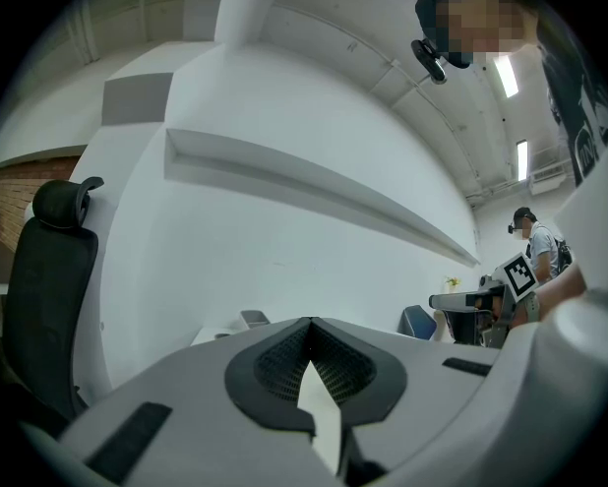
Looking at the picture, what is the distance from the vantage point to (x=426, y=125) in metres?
1.501

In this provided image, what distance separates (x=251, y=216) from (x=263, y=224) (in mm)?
64

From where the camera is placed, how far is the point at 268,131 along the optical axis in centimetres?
57.0

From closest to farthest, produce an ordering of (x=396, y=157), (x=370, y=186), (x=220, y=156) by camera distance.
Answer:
(x=220, y=156)
(x=370, y=186)
(x=396, y=157)

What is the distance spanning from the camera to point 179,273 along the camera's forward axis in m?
0.488

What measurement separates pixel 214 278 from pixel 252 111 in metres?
0.789

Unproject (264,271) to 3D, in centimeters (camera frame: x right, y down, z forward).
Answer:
(-17.2, 11.9, 62.6)

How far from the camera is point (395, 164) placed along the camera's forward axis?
98.0 cm

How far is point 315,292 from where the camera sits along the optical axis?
69.9 centimetres

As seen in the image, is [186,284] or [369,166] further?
[369,166]

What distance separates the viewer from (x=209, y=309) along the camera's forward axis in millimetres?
509

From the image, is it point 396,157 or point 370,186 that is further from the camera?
point 396,157

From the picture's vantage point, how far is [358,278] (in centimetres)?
81.9

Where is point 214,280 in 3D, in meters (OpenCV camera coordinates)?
(-0.357, 0.151, 0.540)

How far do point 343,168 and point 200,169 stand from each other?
2.329 ft

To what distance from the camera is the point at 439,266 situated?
1338mm

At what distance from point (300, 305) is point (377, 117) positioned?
1746mm

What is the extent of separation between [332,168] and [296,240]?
0.391 metres

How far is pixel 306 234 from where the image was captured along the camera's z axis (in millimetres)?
738

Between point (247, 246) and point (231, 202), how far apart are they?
0.709 feet

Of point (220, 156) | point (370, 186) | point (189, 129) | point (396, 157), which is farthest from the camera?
point (396, 157)

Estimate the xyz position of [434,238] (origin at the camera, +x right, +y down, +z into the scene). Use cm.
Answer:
(148.8, -5.2, 136.3)

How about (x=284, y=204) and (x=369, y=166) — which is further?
(x=369, y=166)
